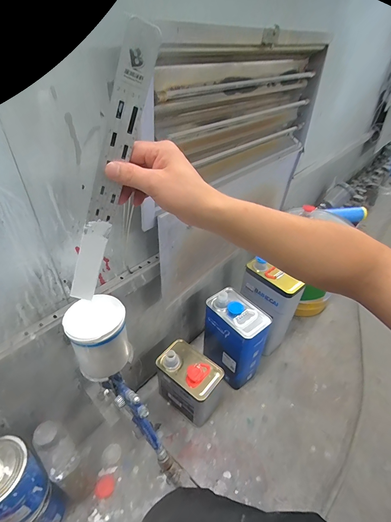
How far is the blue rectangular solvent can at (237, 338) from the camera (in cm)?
84.5
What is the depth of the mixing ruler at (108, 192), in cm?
34.1
